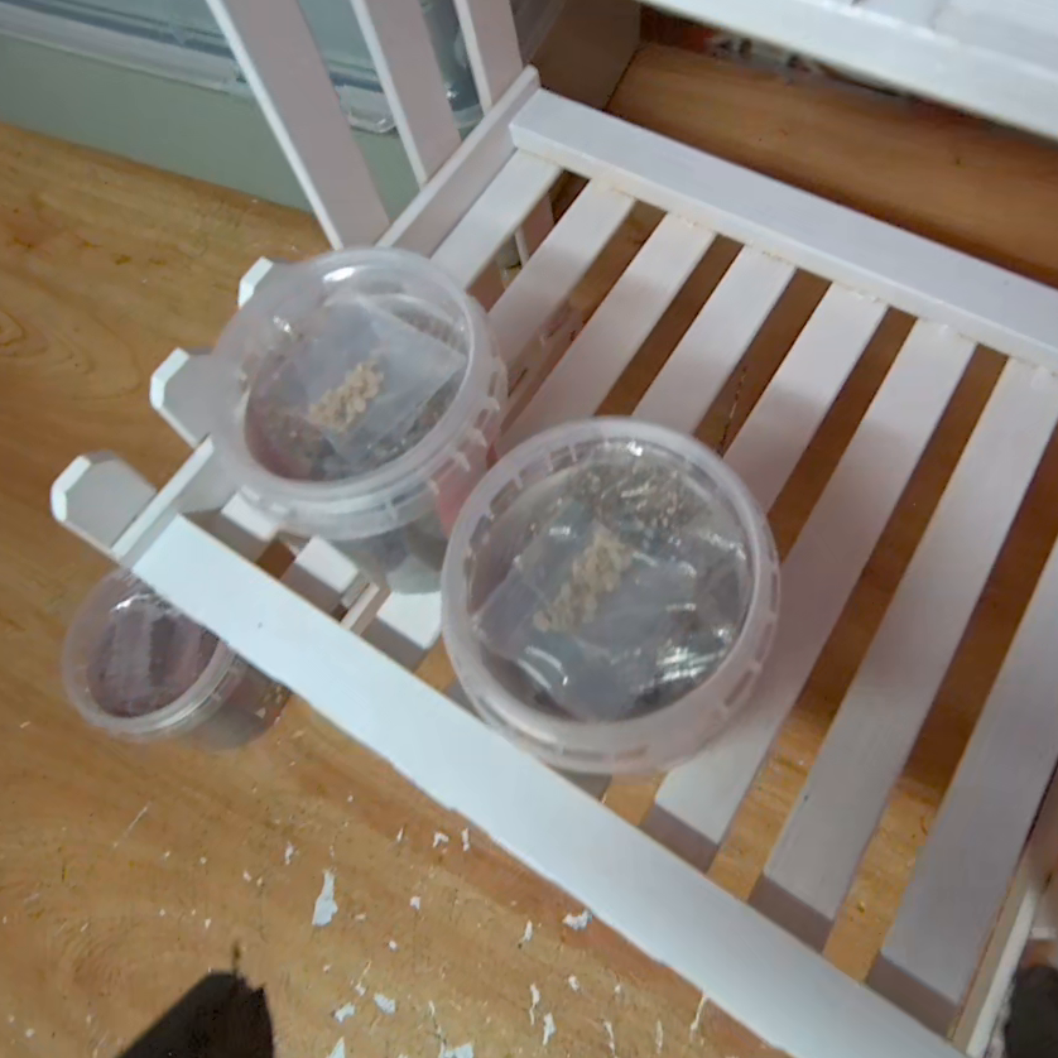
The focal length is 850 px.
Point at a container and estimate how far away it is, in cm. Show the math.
Position in the image: (615, 556)
Endpoints: (611, 419), (611, 773)
Size in the image = 773 - 419 = 354 px
True size ~ 7.0 cm
Depth = focal length * true size / size in the image = 850 * 7.0 / 354 = 16.8 cm
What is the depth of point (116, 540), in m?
0.242
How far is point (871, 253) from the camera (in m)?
0.271
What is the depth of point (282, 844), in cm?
35.1
